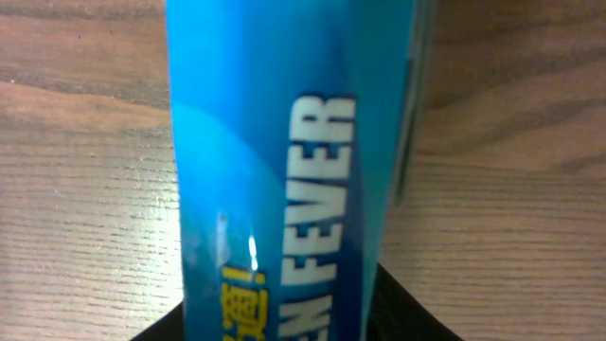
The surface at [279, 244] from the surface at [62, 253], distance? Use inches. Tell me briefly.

Approximately 6.3 inches.

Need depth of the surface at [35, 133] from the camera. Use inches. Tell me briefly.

Looks like 5.5 inches.

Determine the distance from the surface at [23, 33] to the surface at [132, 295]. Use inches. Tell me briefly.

My estimate is 5.1 inches.

